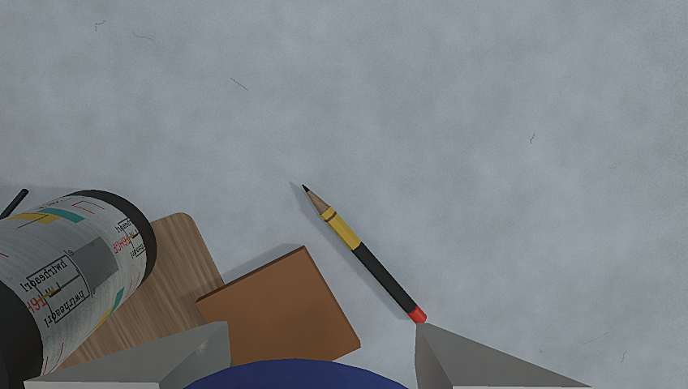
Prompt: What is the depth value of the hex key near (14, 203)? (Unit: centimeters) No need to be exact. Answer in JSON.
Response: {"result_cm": 24}

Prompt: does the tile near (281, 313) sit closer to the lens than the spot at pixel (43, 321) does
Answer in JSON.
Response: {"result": false}

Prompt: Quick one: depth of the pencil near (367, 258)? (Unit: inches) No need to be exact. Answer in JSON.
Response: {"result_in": 10}

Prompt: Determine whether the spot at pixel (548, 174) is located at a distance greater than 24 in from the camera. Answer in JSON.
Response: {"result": false}

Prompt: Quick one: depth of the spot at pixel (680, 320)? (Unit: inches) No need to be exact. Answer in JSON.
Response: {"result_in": 11}

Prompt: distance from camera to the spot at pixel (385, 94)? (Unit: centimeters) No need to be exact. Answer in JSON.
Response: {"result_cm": 23}

